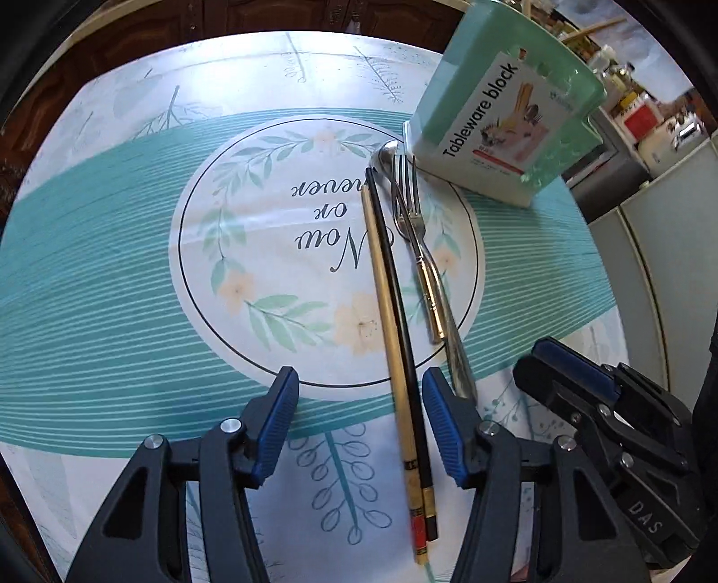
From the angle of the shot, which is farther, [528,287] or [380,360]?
[528,287]

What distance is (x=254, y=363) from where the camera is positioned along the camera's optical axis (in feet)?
0.408

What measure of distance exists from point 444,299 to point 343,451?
98 mm

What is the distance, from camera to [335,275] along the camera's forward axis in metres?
0.146

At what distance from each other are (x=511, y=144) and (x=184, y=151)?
22.5cm

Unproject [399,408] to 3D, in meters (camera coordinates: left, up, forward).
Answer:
(-0.022, -0.053, 0.132)

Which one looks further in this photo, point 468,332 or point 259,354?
point 468,332

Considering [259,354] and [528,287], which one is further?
[528,287]

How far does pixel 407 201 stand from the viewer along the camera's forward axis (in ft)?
0.542

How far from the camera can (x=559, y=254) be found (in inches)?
8.17

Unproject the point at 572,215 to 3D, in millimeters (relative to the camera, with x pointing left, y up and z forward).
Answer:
(-259, 105, 242)

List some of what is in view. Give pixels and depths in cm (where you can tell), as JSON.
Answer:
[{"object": "mint-green tableware holder", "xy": [507, 112], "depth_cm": 11.6}, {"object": "spoon", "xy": [449, 332], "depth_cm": 14.7}, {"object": "fork", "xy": [415, 233], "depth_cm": 15.7}, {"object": "printed tablecloth", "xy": [112, 269]}]

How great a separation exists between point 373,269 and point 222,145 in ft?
0.455

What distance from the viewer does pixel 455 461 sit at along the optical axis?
0.238ft

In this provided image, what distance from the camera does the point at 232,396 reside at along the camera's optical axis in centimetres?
11.7

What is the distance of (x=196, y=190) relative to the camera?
0.463ft

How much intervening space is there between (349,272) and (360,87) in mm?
201

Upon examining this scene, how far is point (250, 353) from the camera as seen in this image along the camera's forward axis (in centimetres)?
12.5
